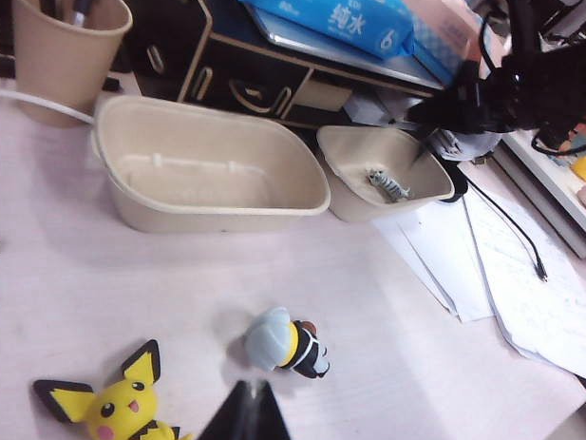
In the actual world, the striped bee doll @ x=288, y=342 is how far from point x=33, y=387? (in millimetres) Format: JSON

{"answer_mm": 138}

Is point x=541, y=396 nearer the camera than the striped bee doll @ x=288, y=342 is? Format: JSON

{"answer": false}

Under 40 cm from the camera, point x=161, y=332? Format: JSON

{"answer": true}

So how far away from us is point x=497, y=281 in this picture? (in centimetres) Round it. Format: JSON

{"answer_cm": 52}

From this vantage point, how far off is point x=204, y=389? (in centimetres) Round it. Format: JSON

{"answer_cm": 26}

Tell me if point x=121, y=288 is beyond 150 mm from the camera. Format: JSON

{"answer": true}

